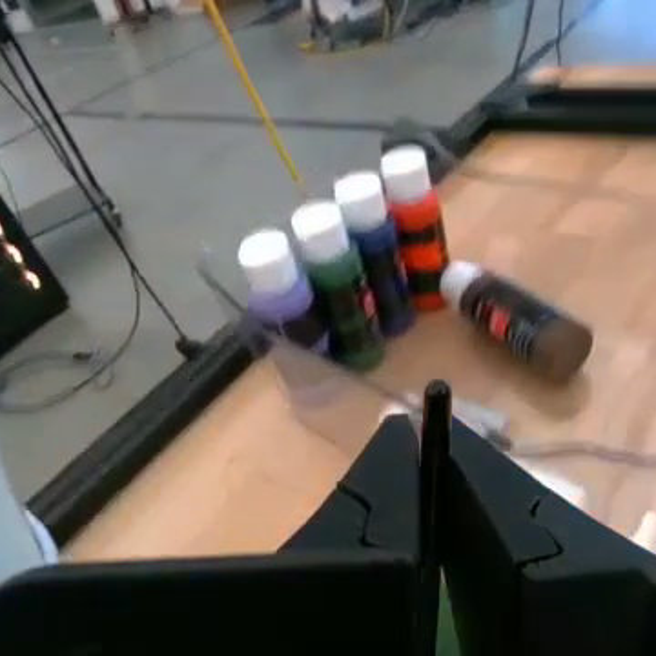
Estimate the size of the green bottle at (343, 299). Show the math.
Physical span ≈ 10.2 cm
Edge pixels: (313, 201), (365, 368)
Apparent span = √((365 - 313)² + (368 - 201)²) = 175 px
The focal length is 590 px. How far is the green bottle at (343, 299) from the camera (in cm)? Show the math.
Depth = focal length × physical span / apparent span = 590 × 10.2 / 175 = 34.4 cm
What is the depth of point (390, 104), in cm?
303.2
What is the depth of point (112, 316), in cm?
210.3
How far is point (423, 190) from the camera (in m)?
0.341
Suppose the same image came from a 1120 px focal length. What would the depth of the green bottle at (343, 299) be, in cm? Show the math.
Depth = focal length × physical span / apparent span = 1120 × 10.2 / 175 = 65.3 cm
